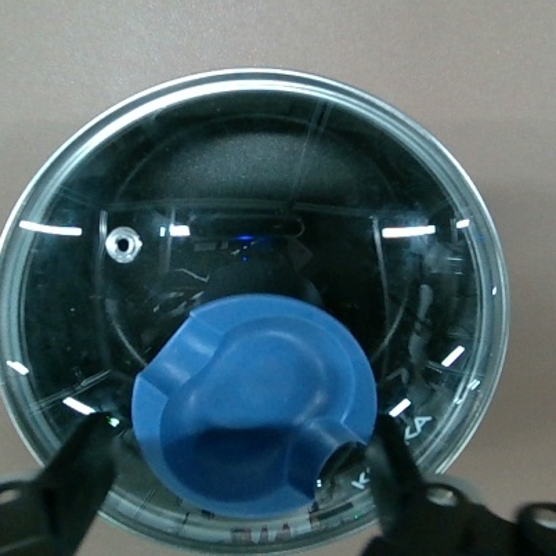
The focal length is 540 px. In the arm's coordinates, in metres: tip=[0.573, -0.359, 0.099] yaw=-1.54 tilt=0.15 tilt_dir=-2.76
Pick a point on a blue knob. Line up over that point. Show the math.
Blue knob: pixel (251, 405)
Where the gripper would land: (241, 432)
Error right in the picture ≈ 0.003 m
Error up in the picture ≈ 0.024 m
Picture right, in the arm's axes = (cos(yaw), sin(yaw)) = (cos(-1.54), sin(-1.54)) = (0.031, -1.000)
Picture up, in the arm's axes = (-sin(yaw), cos(yaw)) = (1.000, 0.031)
Move = error right * picture right + error up * picture up = 0.003 * (0.031, -1.000) + 0.024 * (1.000, 0.031) = (0.024, -0.002) m
Target = tip + move = (0.573, -0.359) + (0.024, -0.002) = (0.597, -0.361) m
Length of the move = sqrt(0.024^2 + (-0.002)^2) = 0.024 m
Lined up to begin with (within 0.02 m)? 0.024 >= 0.02, so no
